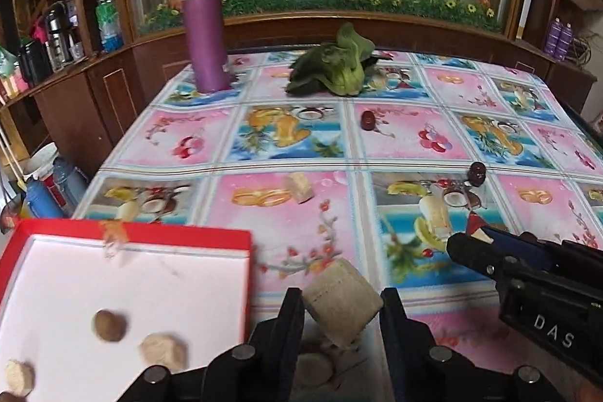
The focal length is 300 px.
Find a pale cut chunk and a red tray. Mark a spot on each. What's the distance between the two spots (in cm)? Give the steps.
Pale cut chunk: pixel (343, 308), depth ≈ 10.4 cm
Red tray: pixel (125, 238), depth ≈ 18.6 cm
Difference across the image ≈ 16.7 cm
Depth difference = 18.6 − 10.4 = 8.2 cm
Distance = √(difference across the image² + depth difference²) = √(16.7² + 8.2²) = 18.6 cm
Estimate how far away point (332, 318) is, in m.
0.105
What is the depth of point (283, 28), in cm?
100.4
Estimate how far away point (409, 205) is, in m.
0.259
